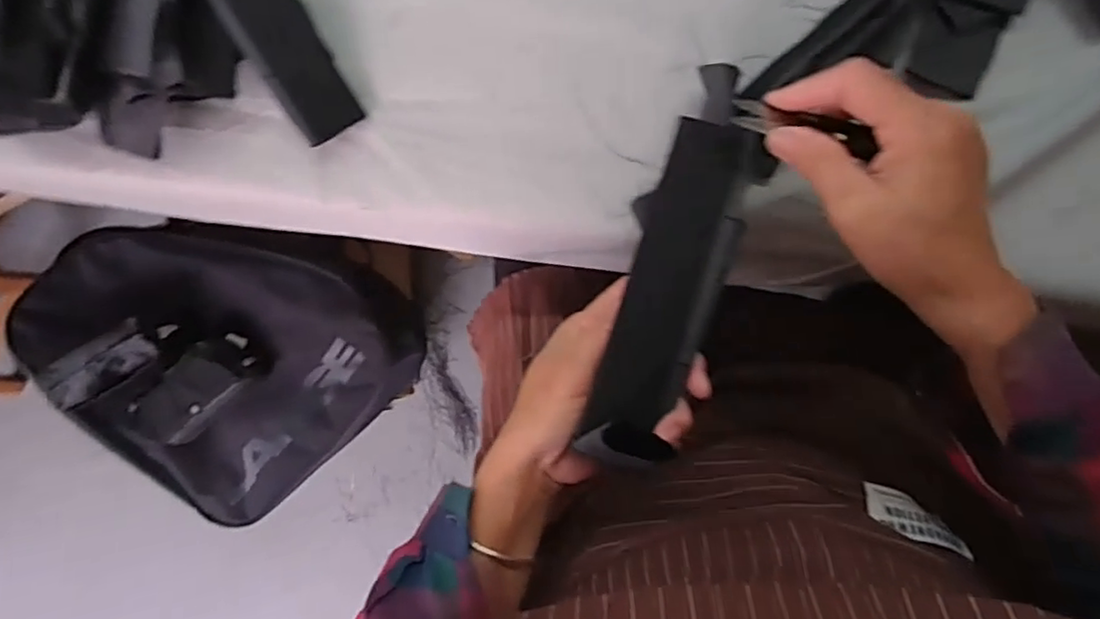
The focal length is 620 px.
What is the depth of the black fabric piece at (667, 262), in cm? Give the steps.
Edges: (728, 63), (624, 462)
Physical size ≈ 21.7 cm
Apparent size = √((728 - 624)² + (462 - 63)²) = 412 px
Depth = focal length × physical size / apparent size = 620 × 21.7 / 412 = 32.7 cm
